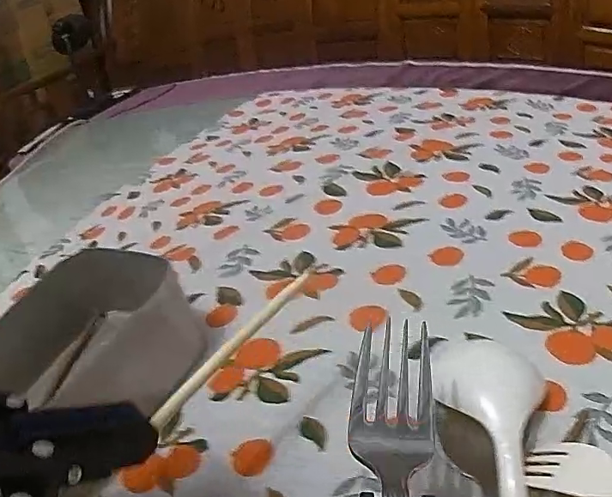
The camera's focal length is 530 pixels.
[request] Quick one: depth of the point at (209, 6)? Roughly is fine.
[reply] 1.61 m
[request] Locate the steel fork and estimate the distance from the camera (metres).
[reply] (392, 445), 0.13 m
